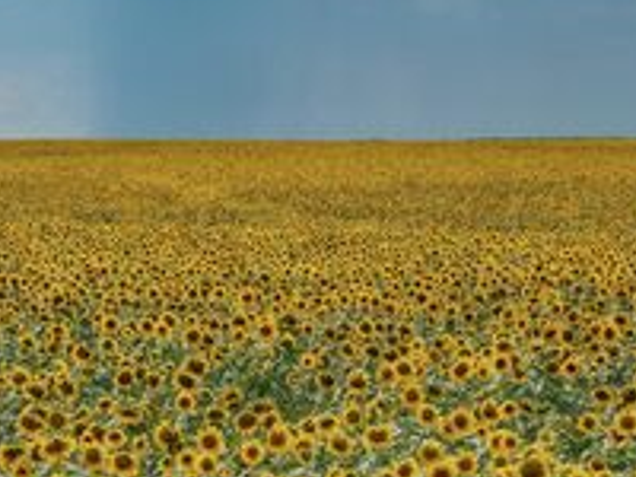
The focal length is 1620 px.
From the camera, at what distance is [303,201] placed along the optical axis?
4367 centimetres

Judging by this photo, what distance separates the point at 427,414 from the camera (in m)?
11.6

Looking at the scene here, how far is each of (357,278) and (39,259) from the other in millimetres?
4834

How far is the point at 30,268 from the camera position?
21.5 meters

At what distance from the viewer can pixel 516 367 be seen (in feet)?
46.8

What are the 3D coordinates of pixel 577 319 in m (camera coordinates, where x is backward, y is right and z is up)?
(-17.45, 2.70, -0.85)

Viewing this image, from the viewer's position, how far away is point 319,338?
1596cm

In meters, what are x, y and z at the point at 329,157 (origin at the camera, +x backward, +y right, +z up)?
(-68.93, 0.42, 3.42)

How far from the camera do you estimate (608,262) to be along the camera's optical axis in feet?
77.4

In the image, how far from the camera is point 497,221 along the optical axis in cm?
3753

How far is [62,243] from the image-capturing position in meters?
26.5

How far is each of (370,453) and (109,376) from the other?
12.6 feet

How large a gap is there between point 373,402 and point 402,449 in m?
1.56

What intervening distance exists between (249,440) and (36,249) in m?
14.9

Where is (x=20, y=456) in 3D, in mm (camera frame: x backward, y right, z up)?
(-9784, -1815, -1334)

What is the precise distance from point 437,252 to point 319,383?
36.1ft

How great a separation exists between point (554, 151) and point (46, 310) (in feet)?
190

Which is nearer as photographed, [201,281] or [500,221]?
[201,281]

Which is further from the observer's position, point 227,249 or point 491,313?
point 227,249

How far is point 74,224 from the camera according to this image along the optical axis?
1284 inches

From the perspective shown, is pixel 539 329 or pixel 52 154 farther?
pixel 52 154

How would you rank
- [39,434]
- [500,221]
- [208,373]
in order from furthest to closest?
[500,221] → [208,373] → [39,434]

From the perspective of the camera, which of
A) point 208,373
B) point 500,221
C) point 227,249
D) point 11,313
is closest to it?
point 208,373
